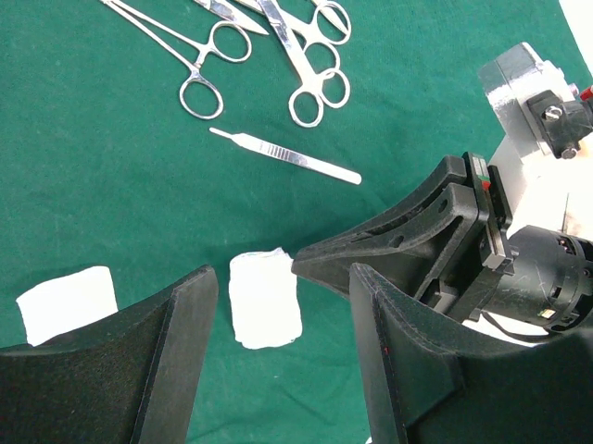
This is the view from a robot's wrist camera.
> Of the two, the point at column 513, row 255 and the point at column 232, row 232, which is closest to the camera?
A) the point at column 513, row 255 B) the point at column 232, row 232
A) the point at column 513, row 255
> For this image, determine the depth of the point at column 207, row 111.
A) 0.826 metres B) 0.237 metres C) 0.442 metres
B) 0.237 metres
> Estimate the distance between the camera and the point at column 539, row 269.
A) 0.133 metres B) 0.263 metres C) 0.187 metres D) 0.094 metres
C) 0.187 metres
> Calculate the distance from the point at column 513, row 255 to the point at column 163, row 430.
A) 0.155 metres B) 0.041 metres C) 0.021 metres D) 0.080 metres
A) 0.155 metres
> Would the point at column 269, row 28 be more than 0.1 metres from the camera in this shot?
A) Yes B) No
A) Yes
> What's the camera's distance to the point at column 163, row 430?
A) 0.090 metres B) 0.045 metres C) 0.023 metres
A) 0.090 metres
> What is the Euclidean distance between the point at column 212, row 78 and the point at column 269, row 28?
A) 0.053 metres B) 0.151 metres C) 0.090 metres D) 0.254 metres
A) 0.053 metres
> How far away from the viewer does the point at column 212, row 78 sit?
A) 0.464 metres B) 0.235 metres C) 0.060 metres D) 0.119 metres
B) 0.235 metres
